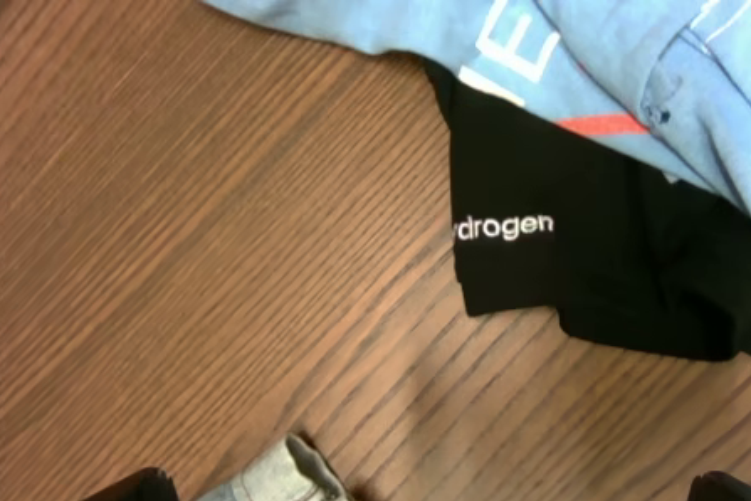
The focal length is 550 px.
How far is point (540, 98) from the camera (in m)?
0.224
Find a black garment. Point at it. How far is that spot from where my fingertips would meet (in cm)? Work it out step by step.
Where the fingertips would meet: at (429, 500), depth ≈ 9.5 cm
Black garment: at (654, 269), depth ≈ 21.0 cm
Forward = object depth − fingertip depth = 21.0 − 9.5 = 11.5 cm
Right of the fingertips ≈ 8.7 cm
Down from the fingertips ≈ -4.7 cm
Straight-line distance = √(forward² + right² + down²) = √(11.5² + 8.7² + (-4.7)²) = 15.2 cm
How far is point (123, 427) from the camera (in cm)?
26.1
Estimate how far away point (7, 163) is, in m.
0.281
